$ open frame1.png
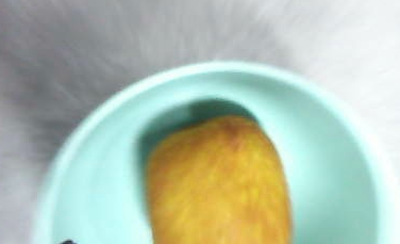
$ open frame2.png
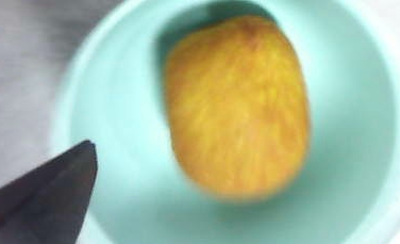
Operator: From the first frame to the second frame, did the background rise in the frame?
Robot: Yes.
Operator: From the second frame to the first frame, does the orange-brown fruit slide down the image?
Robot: Yes.
